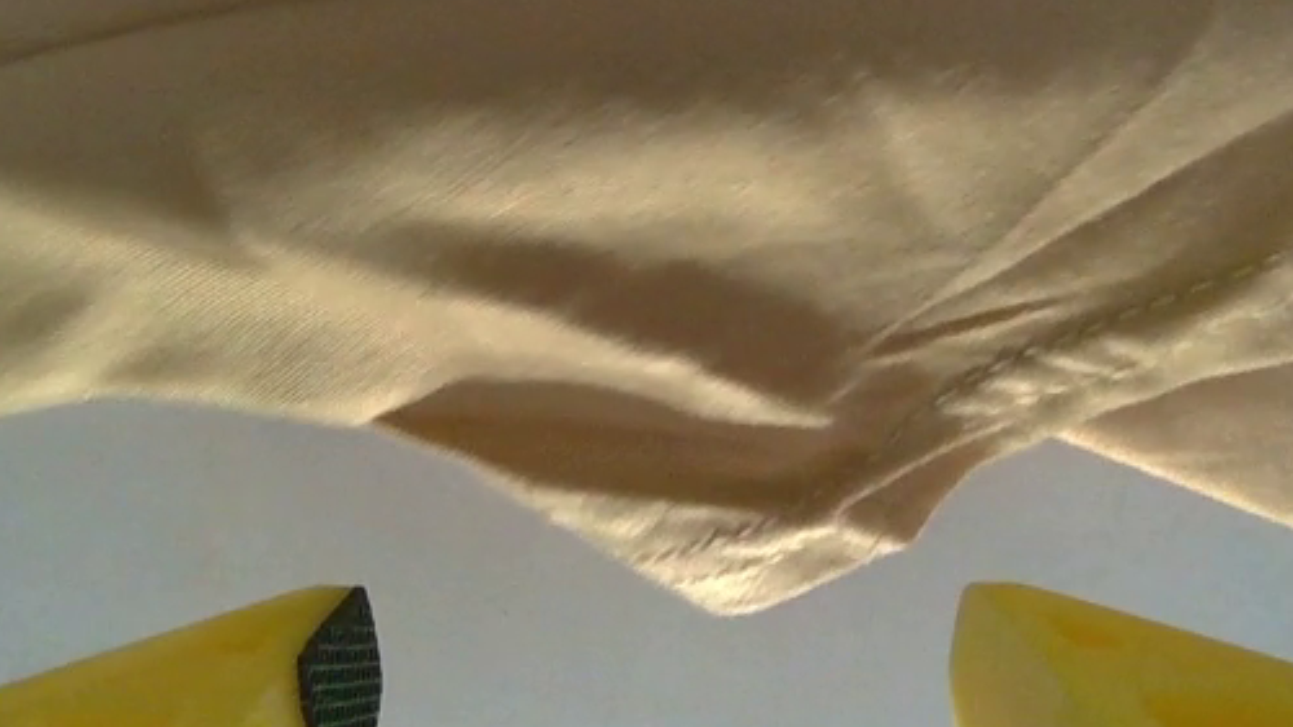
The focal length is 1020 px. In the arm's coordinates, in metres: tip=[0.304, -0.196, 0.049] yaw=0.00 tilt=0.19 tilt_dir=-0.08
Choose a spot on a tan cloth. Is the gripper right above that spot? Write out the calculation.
Tan cloth: pixel (738, 239)
Spot straight below the gripper: (632, 521)
Error right in the image: about 0.009 m
Error up in the image: about 0.035 m
Image right, in the arm's axes = (cos(yaw), sin(yaw)) = (cos(0.00), sin(0.00)) = (1.000, 0.000)
Image up, in the arm's axes = (-sin(yaw), cos(yaw)) = (0.000, 1.000)
Move = error right * image right + error up * image up = 0.009 * (1.000, 0.000) + 0.035 * (0.000, 1.000) = (0.009, 0.035) m
Goal = tip + move = (0.304, -0.196) + (0.009, 0.035) = (0.313, -0.161) m
Distance to move = sqrt(0.009^2 + 0.035^2) = 0.036 m
Lined up (within 0.02 m)? 0.036 >= 0.02, so no
